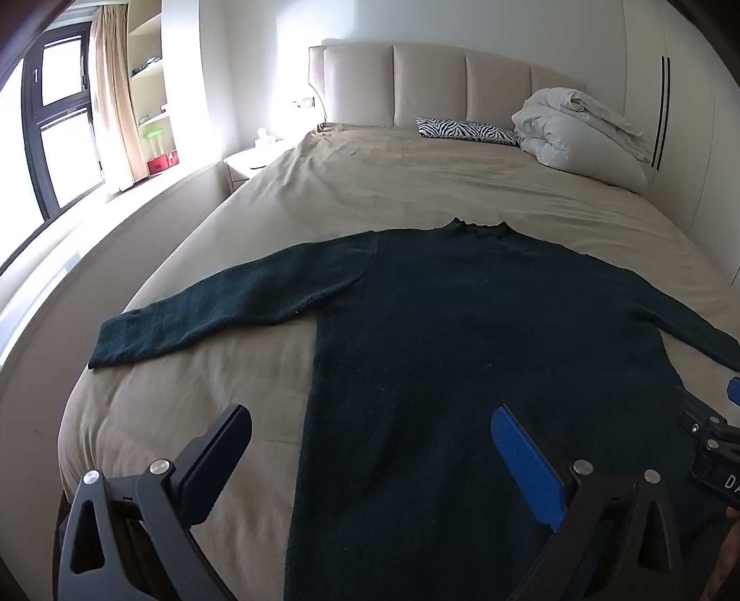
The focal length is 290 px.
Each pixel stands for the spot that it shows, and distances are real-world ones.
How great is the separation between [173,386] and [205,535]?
0.143m

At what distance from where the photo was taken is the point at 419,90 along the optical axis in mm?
1328

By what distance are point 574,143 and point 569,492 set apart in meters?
1.271

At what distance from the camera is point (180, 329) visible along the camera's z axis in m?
0.271

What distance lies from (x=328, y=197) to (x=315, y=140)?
0.867 metres

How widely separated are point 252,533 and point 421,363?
0.189 m

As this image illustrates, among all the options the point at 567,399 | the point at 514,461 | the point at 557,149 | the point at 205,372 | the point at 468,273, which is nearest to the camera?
the point at 514,461

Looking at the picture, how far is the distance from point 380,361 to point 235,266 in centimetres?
23.6

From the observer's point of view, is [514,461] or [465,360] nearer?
[514,461]

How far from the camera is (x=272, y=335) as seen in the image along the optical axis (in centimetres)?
26.9

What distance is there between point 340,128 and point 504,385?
166.6cm

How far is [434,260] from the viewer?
344 mm

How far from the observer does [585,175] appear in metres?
0.878

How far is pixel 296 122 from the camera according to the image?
1.616 m

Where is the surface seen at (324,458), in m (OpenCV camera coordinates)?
(-0.031, 0.109, 0.177)

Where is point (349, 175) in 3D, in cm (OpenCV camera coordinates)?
(-5.0, -31.2, 67.4)

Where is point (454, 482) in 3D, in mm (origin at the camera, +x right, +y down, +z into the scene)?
(57, 121, 159)

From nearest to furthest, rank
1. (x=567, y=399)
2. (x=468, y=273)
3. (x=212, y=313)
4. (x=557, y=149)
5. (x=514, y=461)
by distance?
(x=514, y=461), (x=567, y=399), (x=212, y=313), (x=468, y=273), (x=557, y=149)

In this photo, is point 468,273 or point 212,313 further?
point 468,273

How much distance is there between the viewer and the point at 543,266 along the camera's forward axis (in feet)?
1.158

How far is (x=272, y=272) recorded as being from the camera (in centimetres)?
32.8

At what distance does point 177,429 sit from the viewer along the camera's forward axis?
0.186 meters

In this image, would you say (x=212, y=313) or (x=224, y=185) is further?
(x=224, y=185)
